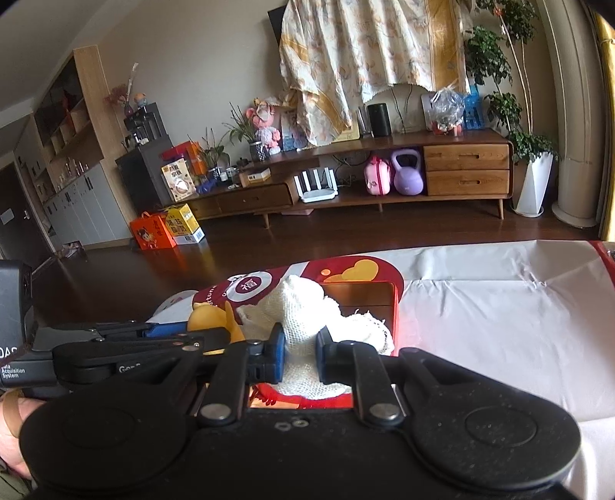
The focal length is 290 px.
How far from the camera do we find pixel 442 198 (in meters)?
1.415

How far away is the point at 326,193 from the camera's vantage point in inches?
70.03

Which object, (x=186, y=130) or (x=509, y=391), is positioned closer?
(x=509, y=391)

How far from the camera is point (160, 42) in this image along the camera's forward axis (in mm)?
1611

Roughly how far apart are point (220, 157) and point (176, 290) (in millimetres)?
1105

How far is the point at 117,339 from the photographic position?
0.642 feet

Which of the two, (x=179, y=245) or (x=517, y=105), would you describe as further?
(x=179, y=245)

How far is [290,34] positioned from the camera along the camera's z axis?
1294 mm

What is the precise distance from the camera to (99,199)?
2455 mm

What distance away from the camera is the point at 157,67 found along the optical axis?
176.1cm

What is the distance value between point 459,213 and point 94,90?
3.327m

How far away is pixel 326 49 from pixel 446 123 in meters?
0.797

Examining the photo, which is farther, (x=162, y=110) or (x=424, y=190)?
(x=162, y=110)

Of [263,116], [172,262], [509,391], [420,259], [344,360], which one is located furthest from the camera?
[172,262]

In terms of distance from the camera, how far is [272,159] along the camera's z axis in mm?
1718

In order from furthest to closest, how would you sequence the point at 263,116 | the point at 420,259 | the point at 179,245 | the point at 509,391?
the point at 179,245, the point at 263,116, the point at 420,259, the point at 509,391

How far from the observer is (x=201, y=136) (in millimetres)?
2059

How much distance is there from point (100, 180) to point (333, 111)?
233.4 centimetres

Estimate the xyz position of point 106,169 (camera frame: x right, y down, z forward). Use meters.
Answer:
(-1.895, -0.904, 2.204)

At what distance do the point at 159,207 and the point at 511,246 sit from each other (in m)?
2.389

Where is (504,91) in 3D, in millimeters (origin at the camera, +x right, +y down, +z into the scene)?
(1117, -939, 1063)

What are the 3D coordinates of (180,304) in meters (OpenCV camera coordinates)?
(-0.275, 0.096, 0.607)

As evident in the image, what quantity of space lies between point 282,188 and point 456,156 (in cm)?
103.3
